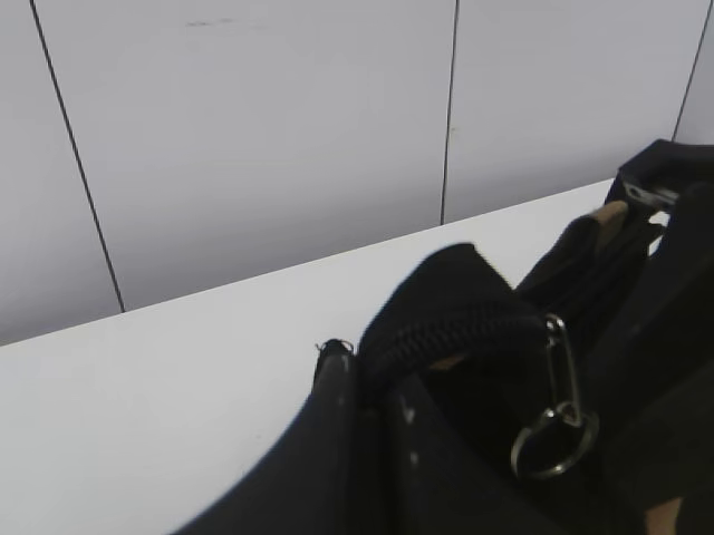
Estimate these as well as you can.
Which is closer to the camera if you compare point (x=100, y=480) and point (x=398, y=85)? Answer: point (x=100, y=480)
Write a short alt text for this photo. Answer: A dark zipped item with a metal ring, close to the camera, in front of a white tabletop and a pale wall.
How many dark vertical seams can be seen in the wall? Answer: Three
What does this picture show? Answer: It shows a close-up of something black with a zip and a shiny metal ring, with black shapes to the right, a white surface behind it and a light grey panelled wall beyond.
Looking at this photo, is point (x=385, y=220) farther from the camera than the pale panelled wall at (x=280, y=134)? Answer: yes
